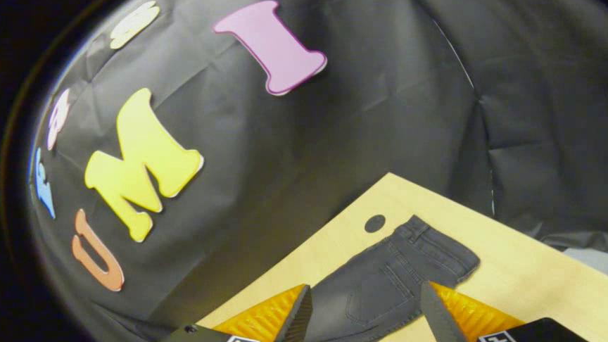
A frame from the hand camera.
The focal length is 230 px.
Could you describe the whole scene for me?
A pair of dark jeans-like trousers lies on a light wooden surface near a small dark round spot or disc, with two orange-yellow gripper fingers in the foreground. Behind it, creased black sheeting carries colorful letters, including a purple I, a yellow M and an orange U. The left side of the view is curved and darkened, as if seen through a wide-angle lens.
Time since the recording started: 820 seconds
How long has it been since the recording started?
820 seconds
How far is the waist at (x=439, y=243) from me, looking through this camera? (in mm) Just the number.
302
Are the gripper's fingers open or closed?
They are open.
Would you say point (x=338, y=206) or the table at (x=374, y=223) is farther from the camera?
point (x=338, y=206)
So how far away from us is point (x=464, y=39) in this picture? (in mm) Just the number.
453
Estimate how far from the lens point (x=468, y=312) is. (in mm) Just the number.
67
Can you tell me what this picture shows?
A gripper with orange-yellow fingers is positioned over dark trousers on a pale wooden surface, with colorful letters on black sheeting beyond it.
